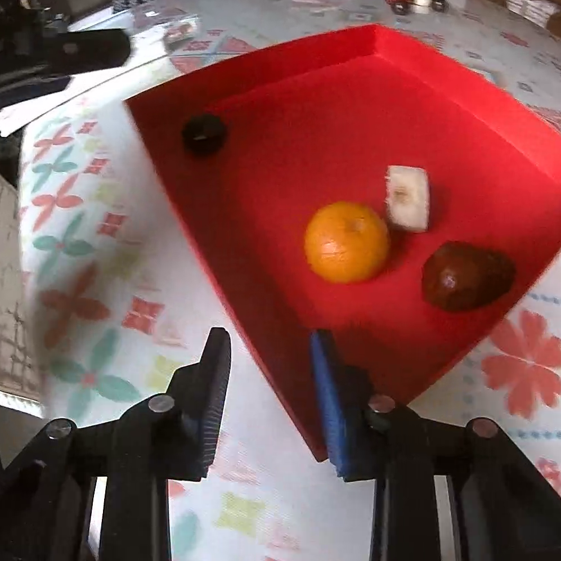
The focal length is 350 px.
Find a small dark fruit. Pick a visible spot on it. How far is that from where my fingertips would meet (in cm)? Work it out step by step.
Where the fingertips would meet: pixel (271, 344), depth ≈ 12.9 cm
Small dark fruit: pixel (205, 134), depth ≈ 20.3 cm
Forward = object depth - fingertip depth = 20.3 - 12.9 = 7.4 cm
Right of the fingertips ≈ -4.0 cm
Down from the fingertips ≈ -10.7 cm
Total distance = √(forward² + right² + down²) = √(7.4² + (-4.0)² + (-10.7)²) = 13.6 cm
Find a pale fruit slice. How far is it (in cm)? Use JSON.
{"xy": [409, 198], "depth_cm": 15.3}
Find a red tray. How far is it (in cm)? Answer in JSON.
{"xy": [331, 97], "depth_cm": 23.8}
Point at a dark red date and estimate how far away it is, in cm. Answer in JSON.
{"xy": [469, 275], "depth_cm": 12.5}
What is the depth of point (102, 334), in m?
0.153
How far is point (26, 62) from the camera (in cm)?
7.0
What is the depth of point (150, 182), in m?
0.210
